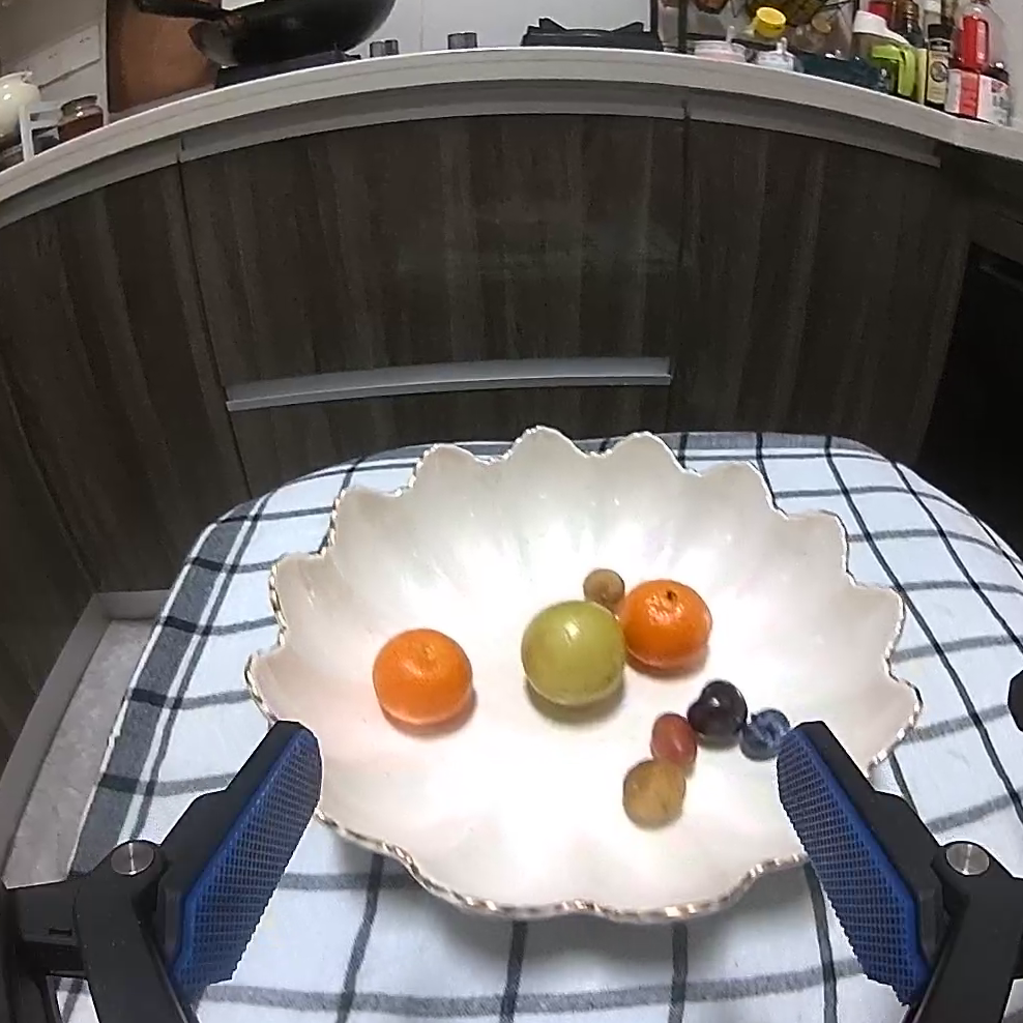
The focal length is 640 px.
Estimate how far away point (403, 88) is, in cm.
53.0
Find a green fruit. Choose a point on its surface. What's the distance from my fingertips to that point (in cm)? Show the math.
Where the fingertips would meet: at (547, 722), depth ~ 13.1 cm
Green fruit: at (576, 643), depth ~ 26.8 cm
Ahead = object depth - fingertip depth = 26.8 - 13.1 = 13.7 cm
Right of the fingertips ~ 1.2 cm
Down from the fingertips ~ 0.2 cm
Straight-line distance = sqrt(ahead**2 + right**2 + down**2) = sqrt(13.7**2 + 1.2**2 + 0.2**2) = 13.8 cm
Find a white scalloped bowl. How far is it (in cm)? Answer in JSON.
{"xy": [501, 811], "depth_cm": 24.7}
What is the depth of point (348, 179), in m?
0.591
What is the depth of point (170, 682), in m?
0.293
